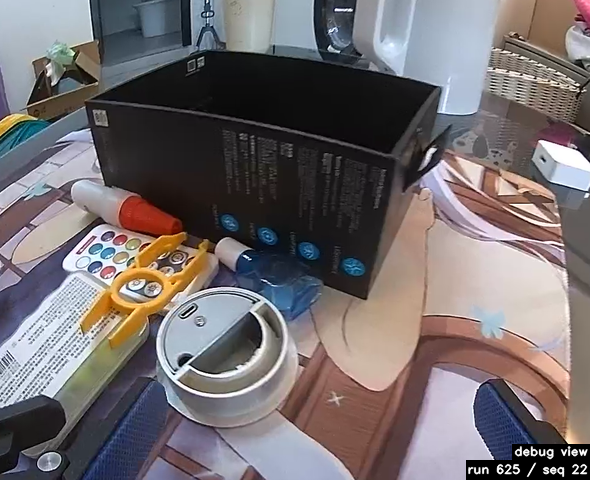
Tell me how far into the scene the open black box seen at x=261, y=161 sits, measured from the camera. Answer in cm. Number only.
15.0

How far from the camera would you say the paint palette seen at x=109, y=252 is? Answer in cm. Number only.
18.2

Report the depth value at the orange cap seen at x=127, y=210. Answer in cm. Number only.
18.9

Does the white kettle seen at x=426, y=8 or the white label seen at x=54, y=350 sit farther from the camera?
white kettle

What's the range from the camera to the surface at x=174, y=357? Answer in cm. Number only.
12.5

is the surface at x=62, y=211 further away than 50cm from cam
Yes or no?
No.

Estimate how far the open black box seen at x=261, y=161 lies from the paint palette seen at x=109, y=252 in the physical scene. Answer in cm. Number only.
9.8

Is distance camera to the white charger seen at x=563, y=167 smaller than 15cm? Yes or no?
No.

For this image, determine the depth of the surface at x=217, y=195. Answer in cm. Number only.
17.4

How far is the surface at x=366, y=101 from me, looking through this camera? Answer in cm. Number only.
22.8

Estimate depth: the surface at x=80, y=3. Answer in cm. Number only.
125.5

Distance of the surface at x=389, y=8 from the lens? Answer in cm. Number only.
31.2

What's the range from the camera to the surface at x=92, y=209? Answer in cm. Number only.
20.1

